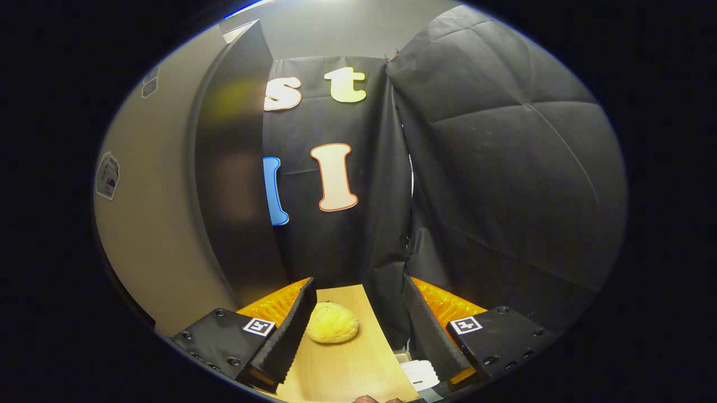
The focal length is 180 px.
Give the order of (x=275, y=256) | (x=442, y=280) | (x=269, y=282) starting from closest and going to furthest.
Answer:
(x=269, y=282) → (x=275, y=256) → (x=442, y=280)

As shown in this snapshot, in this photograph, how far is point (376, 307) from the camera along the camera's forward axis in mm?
818

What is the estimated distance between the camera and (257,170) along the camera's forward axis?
41.4cm

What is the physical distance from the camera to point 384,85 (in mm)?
687

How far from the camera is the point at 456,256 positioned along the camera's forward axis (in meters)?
0.504

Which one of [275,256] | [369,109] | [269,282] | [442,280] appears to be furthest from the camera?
[369,109]

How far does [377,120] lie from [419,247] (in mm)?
653

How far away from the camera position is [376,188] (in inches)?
29.71

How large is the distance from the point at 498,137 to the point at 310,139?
0.655 m

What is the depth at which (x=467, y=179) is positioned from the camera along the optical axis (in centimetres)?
41.6

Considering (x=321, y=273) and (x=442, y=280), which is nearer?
(x=442, y=280)

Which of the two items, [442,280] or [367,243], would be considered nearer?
[442,280]

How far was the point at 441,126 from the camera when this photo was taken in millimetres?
459

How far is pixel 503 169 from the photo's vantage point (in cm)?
29.9

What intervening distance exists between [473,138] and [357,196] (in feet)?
1.685

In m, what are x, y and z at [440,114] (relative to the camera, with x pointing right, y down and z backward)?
(0.245, -0.321, -0.450)

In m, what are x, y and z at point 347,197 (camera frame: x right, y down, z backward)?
(-0.055, -0.038, -0.736)

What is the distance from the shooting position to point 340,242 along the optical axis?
0.765 metres

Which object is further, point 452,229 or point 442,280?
point 442,280

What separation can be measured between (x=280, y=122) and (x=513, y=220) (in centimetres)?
86.1

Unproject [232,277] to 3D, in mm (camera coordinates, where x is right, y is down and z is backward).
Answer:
(-215, 136, -224)

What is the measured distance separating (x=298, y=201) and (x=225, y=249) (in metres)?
0.478

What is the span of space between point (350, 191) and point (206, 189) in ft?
1.895
